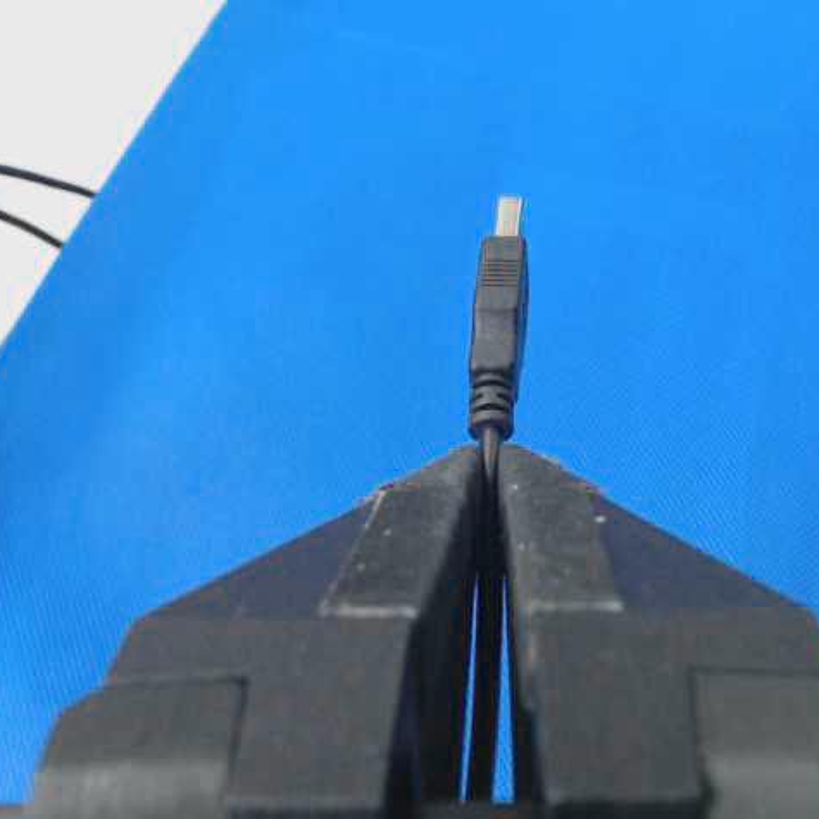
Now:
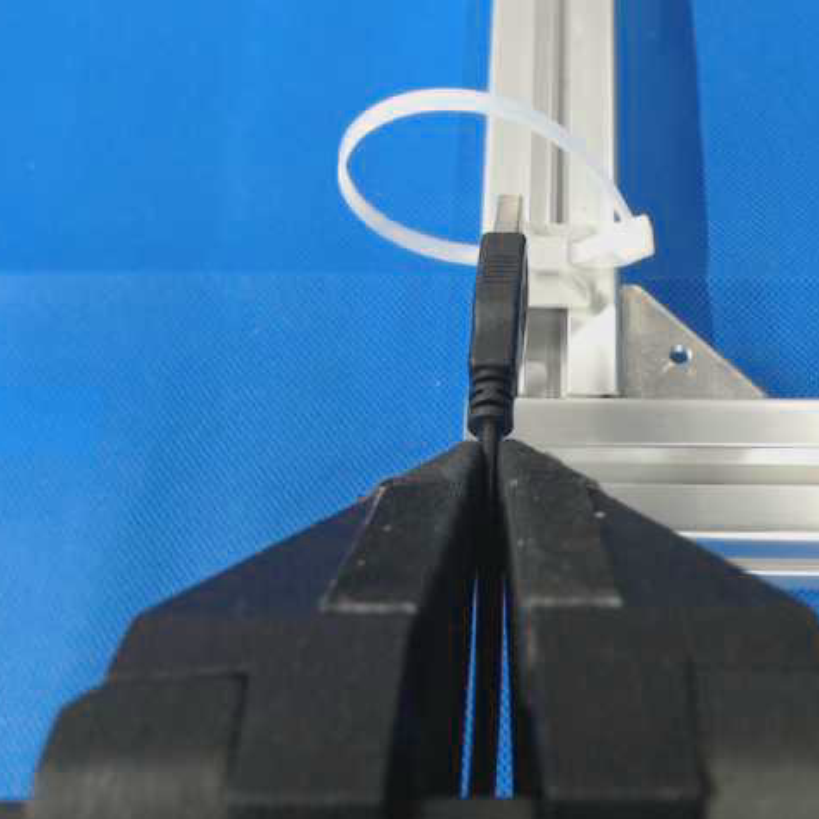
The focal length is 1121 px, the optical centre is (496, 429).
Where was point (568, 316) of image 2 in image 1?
out of view
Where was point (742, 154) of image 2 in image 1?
out of view
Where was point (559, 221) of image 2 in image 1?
out of view
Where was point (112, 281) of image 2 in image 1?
out of view
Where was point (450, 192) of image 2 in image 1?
out of view
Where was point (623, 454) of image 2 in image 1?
out of view
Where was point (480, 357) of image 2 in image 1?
moved
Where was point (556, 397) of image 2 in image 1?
out of view
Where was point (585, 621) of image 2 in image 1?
on the gripper
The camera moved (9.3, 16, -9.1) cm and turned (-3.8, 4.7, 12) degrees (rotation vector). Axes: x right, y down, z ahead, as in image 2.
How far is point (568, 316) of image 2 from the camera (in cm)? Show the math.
Same point in image 1: out of view, so can't triangulate
Depth by eye ≈ 23.6 cm
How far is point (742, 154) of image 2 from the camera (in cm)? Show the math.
Same point in image 1: out of view, so can't triangulate
Depth by eye ≈ 29.1 cm
